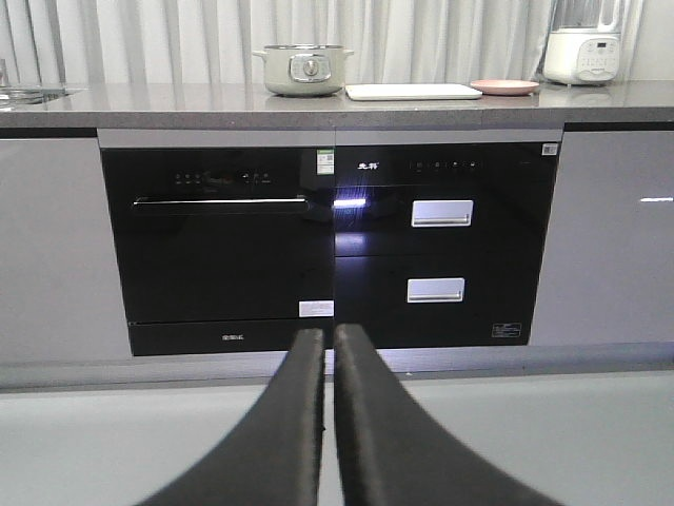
Q: Give me the range from the camera to the round pink plate near (x=504, y=86). I need it in m. Format: JSON
A: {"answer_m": 1.50}
Q: Give the depth of the cream-white tray near (x=412, y=91) relative to the camera. I need it in m. Format: JSON
A: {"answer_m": 1.55}
Q: Say the depth of the pale green lidded pot near (x=306, y=70). I need it in m. Format: JSON
A: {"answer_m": 1.45}
